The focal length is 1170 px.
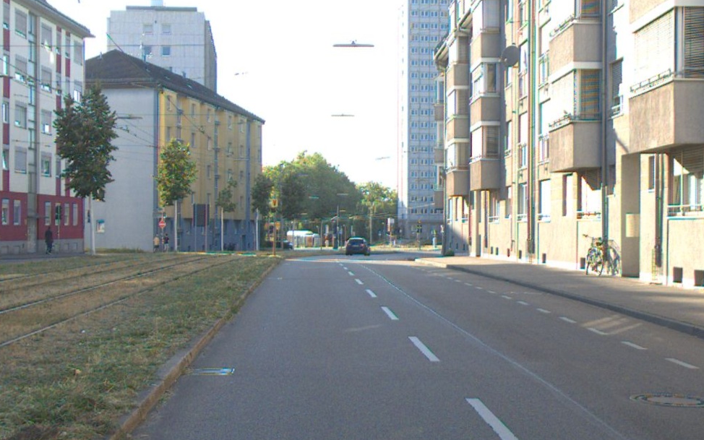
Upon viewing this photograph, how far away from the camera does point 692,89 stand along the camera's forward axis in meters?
24.2

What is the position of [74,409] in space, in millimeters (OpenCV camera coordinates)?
(-1964, 1278, 8263)

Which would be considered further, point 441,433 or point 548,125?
point 548,125

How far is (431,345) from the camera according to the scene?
15.1 m

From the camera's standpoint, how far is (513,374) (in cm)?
1197

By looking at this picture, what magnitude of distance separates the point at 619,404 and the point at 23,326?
395 inches

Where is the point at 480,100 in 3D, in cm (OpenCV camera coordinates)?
(581, -513, 5282)

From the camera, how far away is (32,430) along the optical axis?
7249mm

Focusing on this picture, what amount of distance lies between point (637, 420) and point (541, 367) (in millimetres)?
3662

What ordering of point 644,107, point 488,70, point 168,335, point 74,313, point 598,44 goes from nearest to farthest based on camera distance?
1. point 168,335
2. point 74,313
3. point 644,107
4. point 598,44
5. point 488,70

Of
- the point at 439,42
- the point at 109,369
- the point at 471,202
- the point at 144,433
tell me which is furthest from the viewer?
the point at 439,42

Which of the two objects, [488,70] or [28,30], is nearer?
[488,70]

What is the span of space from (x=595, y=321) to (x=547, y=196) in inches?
937

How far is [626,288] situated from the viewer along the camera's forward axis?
2601cm

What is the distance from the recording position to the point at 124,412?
347 inches

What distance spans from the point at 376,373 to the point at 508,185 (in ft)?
130

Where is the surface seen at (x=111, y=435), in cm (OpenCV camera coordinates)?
(-162, 139, 790)

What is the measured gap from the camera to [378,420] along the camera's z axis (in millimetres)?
9184

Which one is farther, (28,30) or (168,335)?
(28,30)

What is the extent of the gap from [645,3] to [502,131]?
25817 millimetres

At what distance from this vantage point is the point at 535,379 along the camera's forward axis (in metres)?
11.6

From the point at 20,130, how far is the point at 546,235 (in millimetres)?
43428

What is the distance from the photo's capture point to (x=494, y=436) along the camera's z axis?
8.40 metres
